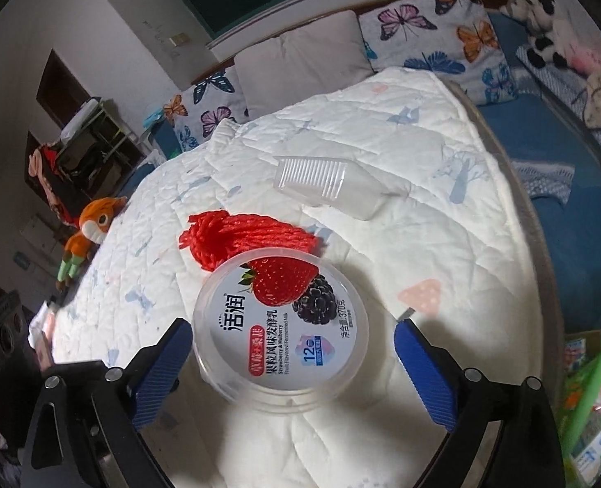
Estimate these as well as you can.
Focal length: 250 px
Is point <252, 176> more in the foreground than point <211, 129>?
A. Yes
B. No
A.
Which one is more distant from the lens: point <387, 425> or point <330, 96>?
A. point <330, 96>
B. point <387, 425>
A.
Estimate the camera's range to point <486, 262>.
A. 12.5 cm
B. 17.8 cm
A.
